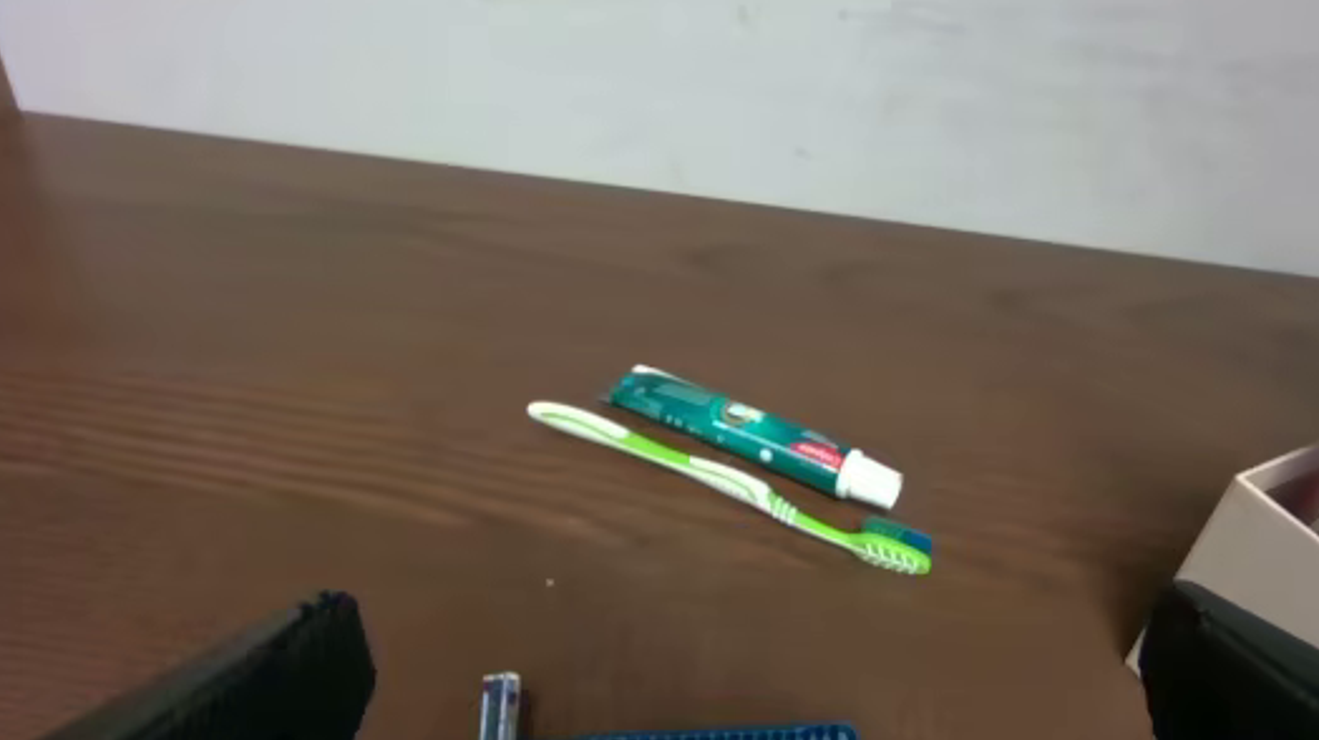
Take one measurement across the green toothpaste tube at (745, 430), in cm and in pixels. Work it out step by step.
Actual size ≈ 13.9 cm
Endpoints: (623, 380), (897, 494)
Size in pixels = sqrt((897 - 623)^2 + (494 - 380)^2) = 297 px
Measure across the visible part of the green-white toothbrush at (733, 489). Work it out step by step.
Actual size ≈ 18.2 cm
Endpoints: (531, 416), (929, 560)
Size in pixels = sqrt((929 - 531)^2 + (560 - 416)^2) = 423 px
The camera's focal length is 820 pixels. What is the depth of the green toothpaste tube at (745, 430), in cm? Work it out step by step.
Depth = focal length * actual size / size in pixels = 820 * 13.9 / 297 = 38.4 cm
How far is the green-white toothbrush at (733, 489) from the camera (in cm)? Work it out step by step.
Depth = focal length * actual size / size in pixels = 820 * 18.2 / 423 = 35.3 cm
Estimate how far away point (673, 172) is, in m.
0.609
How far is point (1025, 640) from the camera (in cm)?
30.2
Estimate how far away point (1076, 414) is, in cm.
43.1
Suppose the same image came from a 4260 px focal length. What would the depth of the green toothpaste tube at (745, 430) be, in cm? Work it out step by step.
Depth = focal length * actual size / size in pixels = 4260 * 13.9 / 297 = 199.4 cm
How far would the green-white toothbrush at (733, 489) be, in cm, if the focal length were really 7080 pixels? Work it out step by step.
Depth = focal length * actual size / size in pixels = 7080 * 18.2 / 423 = 304.6 cm
